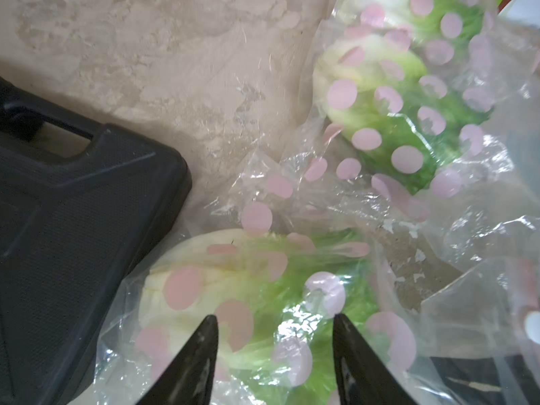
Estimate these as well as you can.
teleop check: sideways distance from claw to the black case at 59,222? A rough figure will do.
Looks like 152 mm to the left.
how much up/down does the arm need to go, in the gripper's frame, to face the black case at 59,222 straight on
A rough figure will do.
Shift 3 mm up to line up.
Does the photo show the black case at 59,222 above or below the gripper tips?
In the photo, the black case at 59,222 is above the gripper tips.
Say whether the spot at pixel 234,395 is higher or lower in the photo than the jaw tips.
The spot at pixel 234,395 is lower in the photo.
